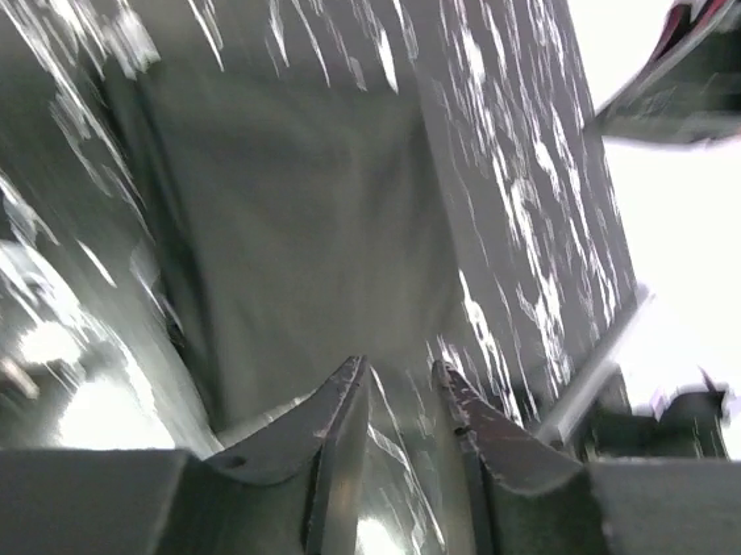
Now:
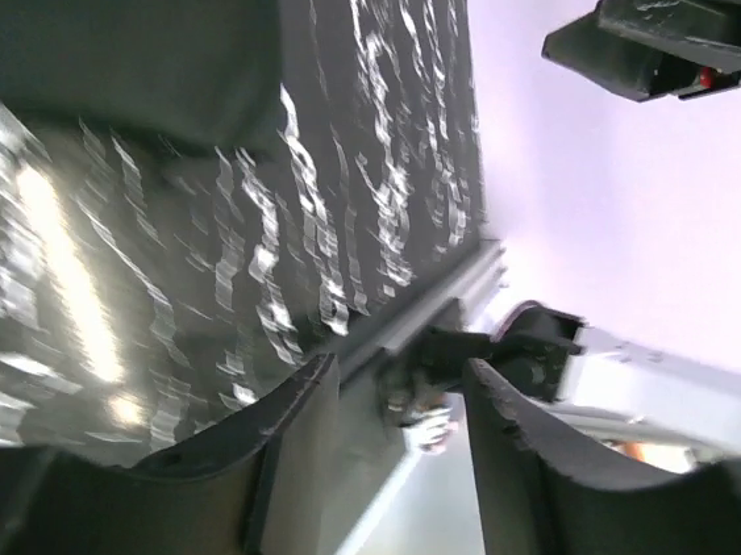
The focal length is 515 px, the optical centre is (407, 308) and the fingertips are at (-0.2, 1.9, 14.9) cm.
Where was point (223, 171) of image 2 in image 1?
[430, 352]
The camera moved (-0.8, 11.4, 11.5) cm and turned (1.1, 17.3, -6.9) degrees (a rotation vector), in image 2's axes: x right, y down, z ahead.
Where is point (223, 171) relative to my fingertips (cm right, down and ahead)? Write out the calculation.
In image 1: (430, 352)
Lens distortion: small
Corrected for the turn = (430, 352) rotated by (-1.1, -17.3, 6.9) degrees = (265, 357)
Parallax in y = 357 − 171 = 186 px
Pixels from centre = 357 − 308 = 49 px
Depth = (focal length × move down − pixels from centre × move ahead) ÷ parallax = (515 × 11.4 − 49 × 11.5) ÷ 186 = (5871 − 563.5) ÷ 186 = 5307.5 ÷ 186 = 28.5 cm
Right of the camera = (x − centre x) × depth ÷ focal length = (223 − 407) × 28.5 ÷ 515 = -10.2 cm
Down from the camera = (y − centre y) × depth ÷ focal length = (171 − 308) × 28.5 ÷ 515 = -7.6 cm
Offset = (right, down, depth) − fingertips = (-10.2, -7.6, 28.5) − (-0.2, 1.9, 14.9) = (-10.0, -9.5, 13.6) cm
Between the fingers? no
